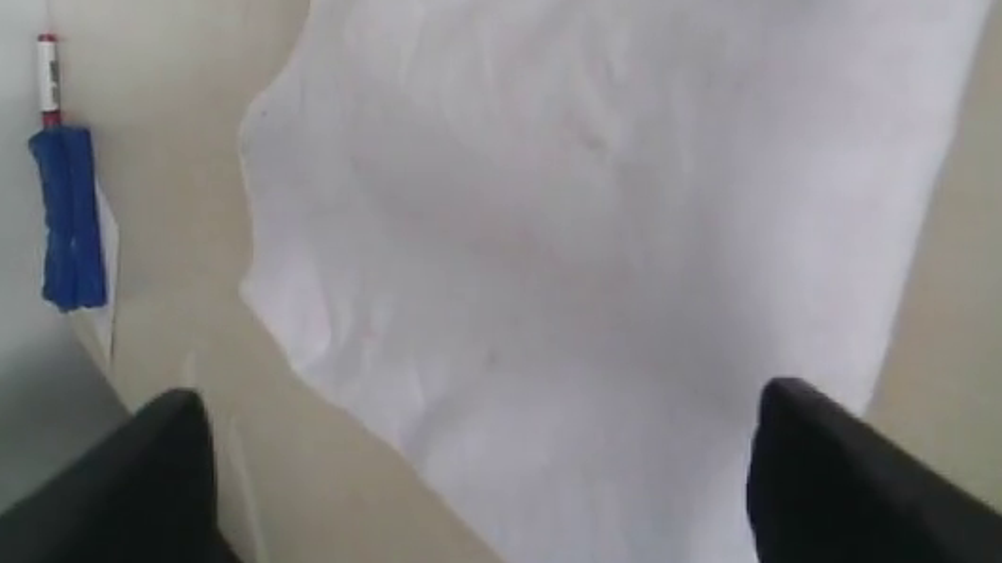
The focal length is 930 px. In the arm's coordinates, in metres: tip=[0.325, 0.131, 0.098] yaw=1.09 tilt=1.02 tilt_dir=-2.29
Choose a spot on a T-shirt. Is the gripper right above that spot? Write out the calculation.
T-shirt: at (634, 129)
Spot straight below the gripper: (949, 344)
Error right in the picture ≈ -0.087 m
Error up in the picture ≈ 0.033 m
Picture right, in the arm's axes = (cos(yaw), sin(yaw)) = (cos(1.09), sin(1.09)) = (0.462, 0.887)
Picture up, in the arm's axes = (-sin(yaw), cos(yaw)) = (-0.887, 0.462)
Move = error right × picture right + error up × picture up = -0.087 × (0.462, 0.887) + 0.033 × (-0.887, 0.462) = (-0.069, -0.062) m
New position = tip + move = (0.325, 0.131) + (-0.069, -0.062) = (0.256, 0.069) m
Length of the move = √((-0.069)² + (-0.062)²) = 0.093 m
Lined up (within 0.02 m)? 0.093 ≥ 0.02, so no
